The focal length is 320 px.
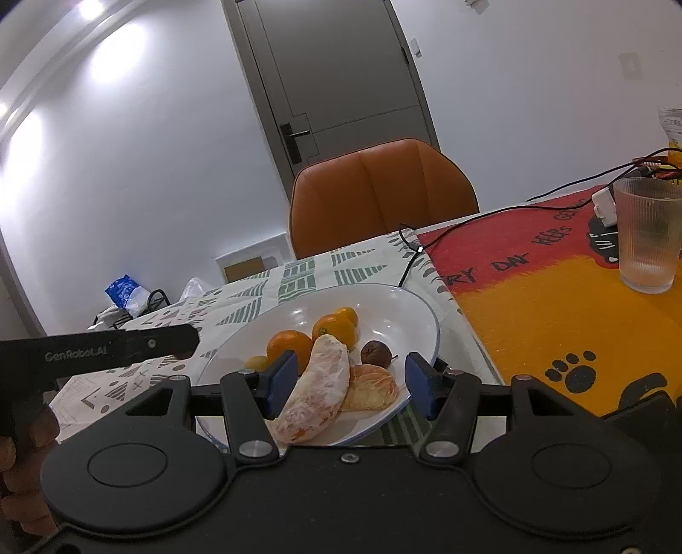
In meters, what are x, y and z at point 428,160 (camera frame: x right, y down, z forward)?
(0.208, -0.322, 0.783)

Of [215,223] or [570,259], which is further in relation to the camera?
[215,223]

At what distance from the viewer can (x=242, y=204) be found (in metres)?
1.718

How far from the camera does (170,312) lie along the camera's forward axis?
56.8cm

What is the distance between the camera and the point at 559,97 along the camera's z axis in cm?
58.6

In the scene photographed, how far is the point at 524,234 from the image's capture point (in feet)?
1.381

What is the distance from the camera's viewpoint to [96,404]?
32.0cm

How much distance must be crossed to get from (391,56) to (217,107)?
1014 mm

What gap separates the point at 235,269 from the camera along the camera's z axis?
1.814 m

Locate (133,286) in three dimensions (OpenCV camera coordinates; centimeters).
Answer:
(-145.9, 3.5, 178.4)

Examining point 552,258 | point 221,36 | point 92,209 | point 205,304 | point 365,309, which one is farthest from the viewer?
point 92,209

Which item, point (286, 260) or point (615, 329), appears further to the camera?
point (286, 260)

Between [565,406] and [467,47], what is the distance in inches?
50.15

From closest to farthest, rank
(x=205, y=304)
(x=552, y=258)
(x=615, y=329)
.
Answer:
(x=615, y=329), (x=552, y=258), (x=205, y=304)

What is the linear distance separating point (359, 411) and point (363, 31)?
1.888m

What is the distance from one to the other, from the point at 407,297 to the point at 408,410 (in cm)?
10.5

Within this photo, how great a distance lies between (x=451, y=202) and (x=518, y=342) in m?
0.601

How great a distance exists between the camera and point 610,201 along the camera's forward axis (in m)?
0.329

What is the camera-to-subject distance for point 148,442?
0.166ft

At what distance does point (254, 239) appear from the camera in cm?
180.4

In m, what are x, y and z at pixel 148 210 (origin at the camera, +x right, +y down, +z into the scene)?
(-1.256, -0.442, 1.669)

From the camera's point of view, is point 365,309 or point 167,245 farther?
point 167,245

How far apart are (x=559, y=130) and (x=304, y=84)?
1.334 meters
